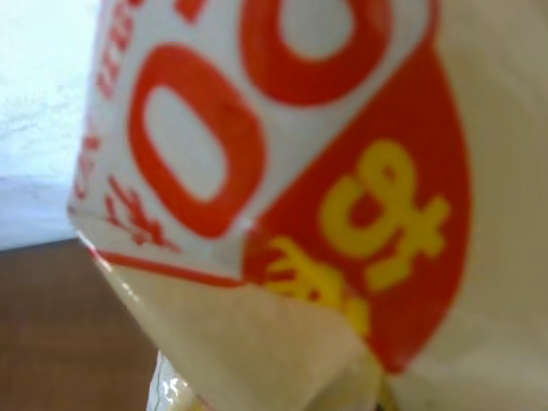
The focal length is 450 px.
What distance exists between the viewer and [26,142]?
300 mm

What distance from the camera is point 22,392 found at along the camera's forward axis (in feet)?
1.23

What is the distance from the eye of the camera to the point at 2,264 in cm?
48.0

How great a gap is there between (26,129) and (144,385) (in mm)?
188

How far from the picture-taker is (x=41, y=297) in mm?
420

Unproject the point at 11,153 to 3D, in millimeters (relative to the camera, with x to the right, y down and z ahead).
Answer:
(-179, -36, 313)

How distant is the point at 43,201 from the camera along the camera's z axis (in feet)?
1.25

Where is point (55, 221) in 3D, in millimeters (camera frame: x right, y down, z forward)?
(-199, 15, 417)

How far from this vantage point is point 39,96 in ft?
0.83

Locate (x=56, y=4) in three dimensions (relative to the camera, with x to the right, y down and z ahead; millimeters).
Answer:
(-93, -87, 195)

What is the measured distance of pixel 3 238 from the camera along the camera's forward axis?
46.8cm

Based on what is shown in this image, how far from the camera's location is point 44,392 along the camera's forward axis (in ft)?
1.19

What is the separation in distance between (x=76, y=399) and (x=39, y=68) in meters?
0.24

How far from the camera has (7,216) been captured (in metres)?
0.42
